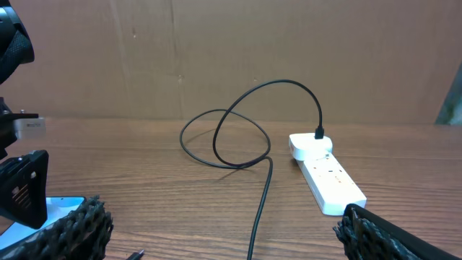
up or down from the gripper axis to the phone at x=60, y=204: Down
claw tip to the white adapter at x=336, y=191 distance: 0.29 metres
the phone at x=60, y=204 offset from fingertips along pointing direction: 0.19 metres
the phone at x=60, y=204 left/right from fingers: Left 0.25 metres
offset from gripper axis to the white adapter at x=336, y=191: Right 0.15 metres, down 0.15 metres
